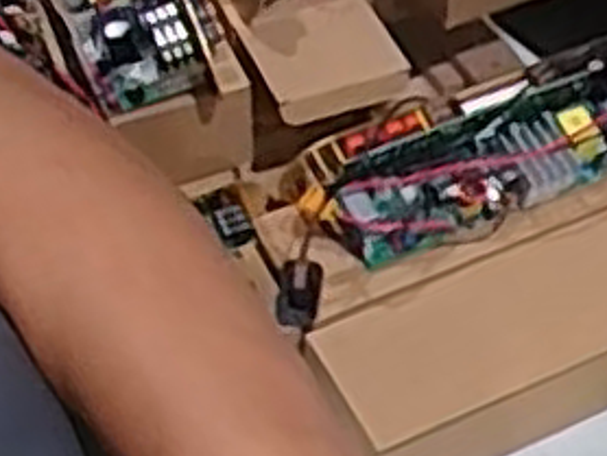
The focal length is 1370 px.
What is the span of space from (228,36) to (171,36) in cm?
6.1

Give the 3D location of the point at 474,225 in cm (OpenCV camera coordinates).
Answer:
(10.6, -0.1, 84.6)

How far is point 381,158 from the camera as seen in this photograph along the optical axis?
0.83 metres

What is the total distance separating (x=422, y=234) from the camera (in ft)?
2.75

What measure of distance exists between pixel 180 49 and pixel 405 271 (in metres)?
0.19

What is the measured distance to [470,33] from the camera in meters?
0.98

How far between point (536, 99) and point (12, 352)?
2.014 feet

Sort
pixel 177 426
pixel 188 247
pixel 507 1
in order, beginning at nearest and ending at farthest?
pixel 177 426 < pixel 188 247 < pixel 507 1

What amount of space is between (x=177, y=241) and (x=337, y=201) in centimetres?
51.8

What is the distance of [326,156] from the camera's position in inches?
32.68

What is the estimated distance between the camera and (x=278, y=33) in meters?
0.85

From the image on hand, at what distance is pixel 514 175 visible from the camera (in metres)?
0.84

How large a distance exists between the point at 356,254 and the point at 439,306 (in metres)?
0.06

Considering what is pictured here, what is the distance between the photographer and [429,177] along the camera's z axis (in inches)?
33.38

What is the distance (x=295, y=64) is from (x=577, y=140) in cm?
18.5

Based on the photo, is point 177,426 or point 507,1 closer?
point 177,426

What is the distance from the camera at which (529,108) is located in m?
0.86

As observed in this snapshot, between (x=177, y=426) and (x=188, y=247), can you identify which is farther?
(x=188, y=247)

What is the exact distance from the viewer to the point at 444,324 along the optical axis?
31.97 inches

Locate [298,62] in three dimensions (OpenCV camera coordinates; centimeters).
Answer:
(-0.3, -10.3, 84.8)

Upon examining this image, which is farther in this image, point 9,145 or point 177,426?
point 9,145

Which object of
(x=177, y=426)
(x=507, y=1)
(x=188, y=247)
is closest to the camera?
(x=177, y=426)

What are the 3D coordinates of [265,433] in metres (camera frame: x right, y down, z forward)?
(-0.007, 0.038, 0.256)
